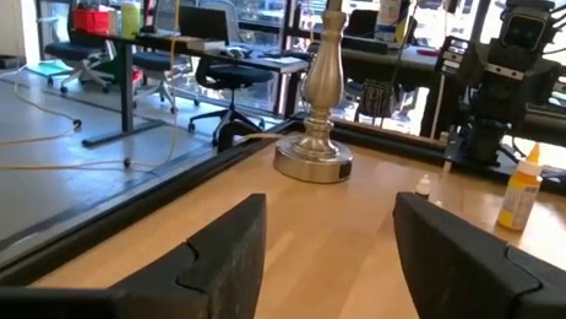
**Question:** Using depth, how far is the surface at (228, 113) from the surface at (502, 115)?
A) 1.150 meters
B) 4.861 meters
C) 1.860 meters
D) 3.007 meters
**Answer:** D) 3.007 meters

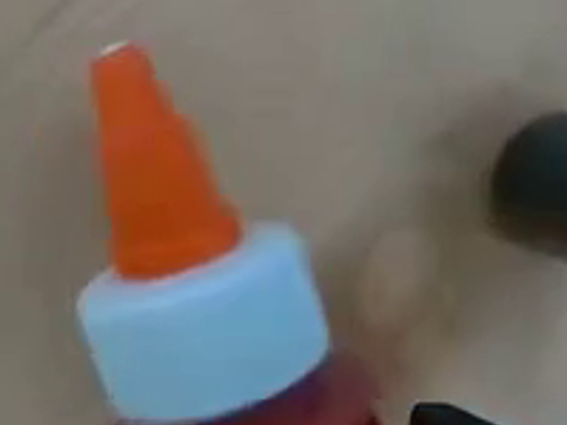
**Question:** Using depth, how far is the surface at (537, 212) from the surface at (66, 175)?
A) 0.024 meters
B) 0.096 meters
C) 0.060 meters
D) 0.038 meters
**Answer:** C) 0.060 meters

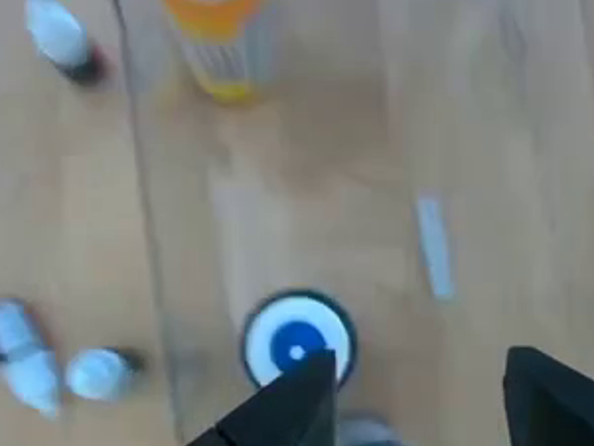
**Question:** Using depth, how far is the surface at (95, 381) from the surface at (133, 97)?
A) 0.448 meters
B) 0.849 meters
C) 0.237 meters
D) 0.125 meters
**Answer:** D) 0.125 meters

